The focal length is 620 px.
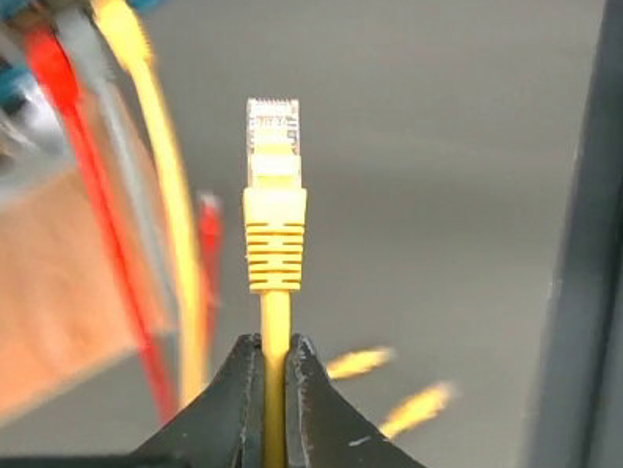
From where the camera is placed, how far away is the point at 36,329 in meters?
0.475

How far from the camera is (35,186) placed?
517mm

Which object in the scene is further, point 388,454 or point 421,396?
point 421,396

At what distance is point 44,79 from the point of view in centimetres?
21.6

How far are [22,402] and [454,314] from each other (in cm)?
33.8

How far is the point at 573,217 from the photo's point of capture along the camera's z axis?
46.1 centimetres

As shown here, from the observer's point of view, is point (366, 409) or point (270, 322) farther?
point (366, 409)

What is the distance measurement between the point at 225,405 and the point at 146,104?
0.470 ft

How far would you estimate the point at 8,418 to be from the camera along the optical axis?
0.462m

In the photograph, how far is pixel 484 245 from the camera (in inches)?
18.07

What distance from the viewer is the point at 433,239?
0.465m

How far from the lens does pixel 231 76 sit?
537mm

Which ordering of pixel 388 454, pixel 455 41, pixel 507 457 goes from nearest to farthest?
pixel 388 454 → pixel 507 457 → pixel 455 41

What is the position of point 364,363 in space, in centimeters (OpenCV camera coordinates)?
(3.8, 9.3, 43.9)

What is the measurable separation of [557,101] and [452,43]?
9.6 cm

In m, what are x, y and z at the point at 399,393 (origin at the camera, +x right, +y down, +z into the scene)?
(0.062, 0.113, 0.432)

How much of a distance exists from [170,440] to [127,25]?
0.176 m

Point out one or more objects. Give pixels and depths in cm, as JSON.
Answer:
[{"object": "brown wooden board", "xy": [21, 286], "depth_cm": 48.8}]
